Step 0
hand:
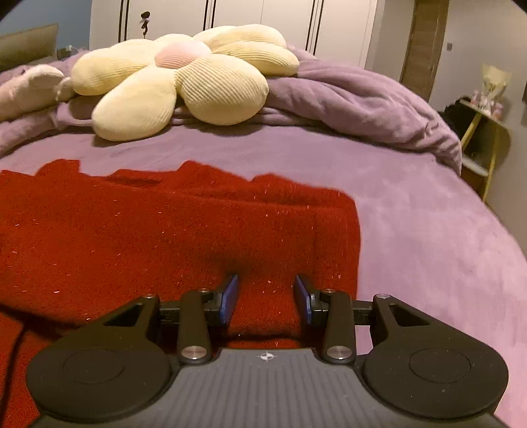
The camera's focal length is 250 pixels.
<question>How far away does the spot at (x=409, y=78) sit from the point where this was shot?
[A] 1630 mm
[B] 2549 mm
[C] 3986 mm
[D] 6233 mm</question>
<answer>B</answer>
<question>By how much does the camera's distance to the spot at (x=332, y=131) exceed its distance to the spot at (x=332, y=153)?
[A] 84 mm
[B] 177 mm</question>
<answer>A</answer>
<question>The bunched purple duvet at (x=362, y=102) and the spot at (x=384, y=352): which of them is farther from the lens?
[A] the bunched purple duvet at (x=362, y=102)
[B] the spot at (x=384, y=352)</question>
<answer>A</answer>
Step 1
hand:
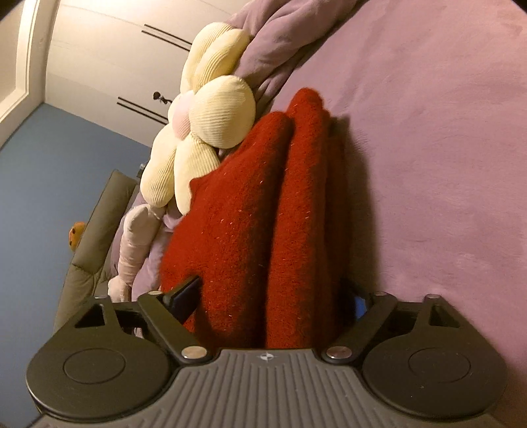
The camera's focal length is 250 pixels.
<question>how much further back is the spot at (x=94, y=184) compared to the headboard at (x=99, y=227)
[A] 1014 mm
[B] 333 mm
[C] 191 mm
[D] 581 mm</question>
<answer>B</answer>
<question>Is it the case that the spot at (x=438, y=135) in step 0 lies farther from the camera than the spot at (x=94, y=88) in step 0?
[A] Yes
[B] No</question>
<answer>A</answer>
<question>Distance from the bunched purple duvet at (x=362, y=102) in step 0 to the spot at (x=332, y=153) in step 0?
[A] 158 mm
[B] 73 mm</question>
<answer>A</answer>
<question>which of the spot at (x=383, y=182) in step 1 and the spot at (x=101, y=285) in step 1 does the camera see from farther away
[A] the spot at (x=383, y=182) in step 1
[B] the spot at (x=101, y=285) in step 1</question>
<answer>B</answer>
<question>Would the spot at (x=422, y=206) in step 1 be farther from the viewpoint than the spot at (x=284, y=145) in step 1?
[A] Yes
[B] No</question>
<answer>B</answer>
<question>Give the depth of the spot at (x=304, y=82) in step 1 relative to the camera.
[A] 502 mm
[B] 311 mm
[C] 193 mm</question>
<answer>B</answer>
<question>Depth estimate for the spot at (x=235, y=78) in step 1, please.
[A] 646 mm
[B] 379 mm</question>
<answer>B</answer>
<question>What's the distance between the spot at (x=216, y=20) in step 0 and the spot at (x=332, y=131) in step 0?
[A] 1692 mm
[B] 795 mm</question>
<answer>A</answer>
